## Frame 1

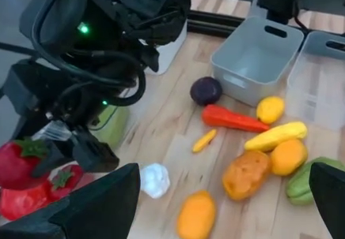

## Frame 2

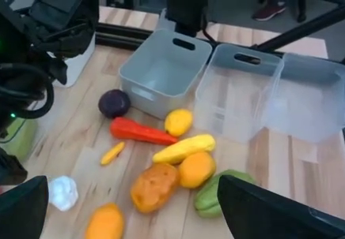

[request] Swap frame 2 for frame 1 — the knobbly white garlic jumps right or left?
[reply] right
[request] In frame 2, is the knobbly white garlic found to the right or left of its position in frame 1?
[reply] left
